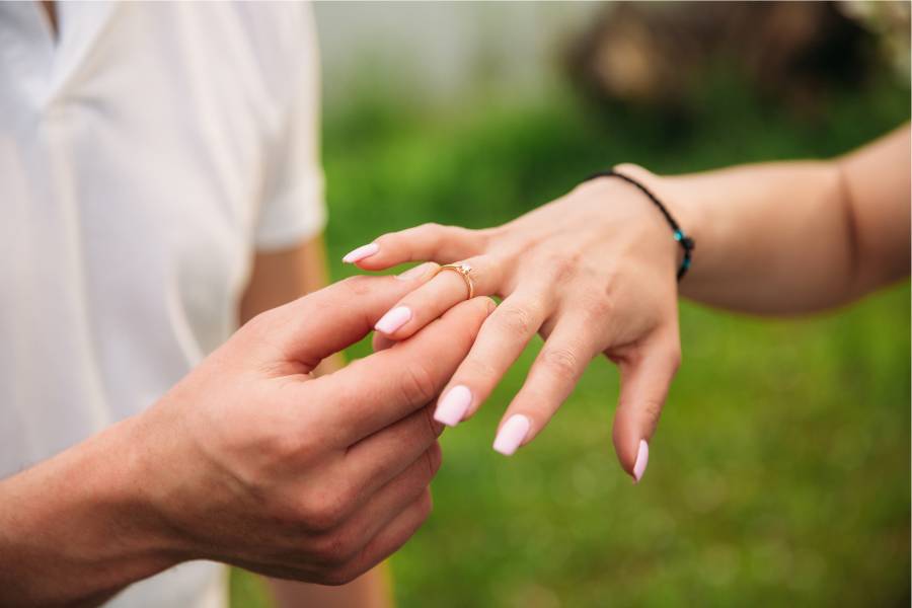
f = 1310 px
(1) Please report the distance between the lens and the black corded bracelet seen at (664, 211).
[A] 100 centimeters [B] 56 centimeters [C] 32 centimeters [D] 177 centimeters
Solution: B
